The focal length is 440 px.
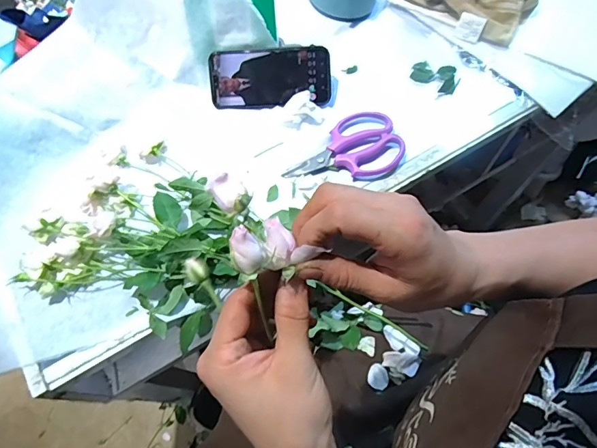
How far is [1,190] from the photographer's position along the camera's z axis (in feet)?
1.751

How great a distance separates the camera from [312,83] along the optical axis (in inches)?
23.07

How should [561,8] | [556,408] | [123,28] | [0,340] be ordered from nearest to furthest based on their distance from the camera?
[556,408] → [0,340] → [123,28] → [561,8]

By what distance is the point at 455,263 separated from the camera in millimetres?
255

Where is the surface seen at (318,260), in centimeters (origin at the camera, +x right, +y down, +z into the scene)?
(1.1, 2.0, 24.6)

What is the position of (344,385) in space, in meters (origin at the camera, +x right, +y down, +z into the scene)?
(0.052, 0.184, 0.503)

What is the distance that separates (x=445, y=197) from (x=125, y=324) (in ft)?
1.707

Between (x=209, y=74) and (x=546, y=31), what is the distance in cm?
55.5

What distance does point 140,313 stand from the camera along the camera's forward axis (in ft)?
1.614

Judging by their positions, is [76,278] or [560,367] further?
[76,278]

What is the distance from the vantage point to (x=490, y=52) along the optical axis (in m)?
0.640

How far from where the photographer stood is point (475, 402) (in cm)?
25.7

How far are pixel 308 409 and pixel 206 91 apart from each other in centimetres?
48.1

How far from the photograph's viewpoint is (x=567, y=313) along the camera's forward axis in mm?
242

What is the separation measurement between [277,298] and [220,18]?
43.6 cm

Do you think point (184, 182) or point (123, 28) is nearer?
point (184, 182)

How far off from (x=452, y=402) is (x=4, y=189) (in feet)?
1.786

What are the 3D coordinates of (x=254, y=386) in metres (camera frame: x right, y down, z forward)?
(-0.024, 0.089, 0.241)

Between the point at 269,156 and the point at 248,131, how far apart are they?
0.223 ft

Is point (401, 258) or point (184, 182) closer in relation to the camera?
point (401, 258)

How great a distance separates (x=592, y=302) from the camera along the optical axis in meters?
0.233

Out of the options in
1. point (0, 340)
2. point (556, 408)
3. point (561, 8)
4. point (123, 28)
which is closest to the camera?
point (556, 408)

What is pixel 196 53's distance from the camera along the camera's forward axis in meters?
0.582
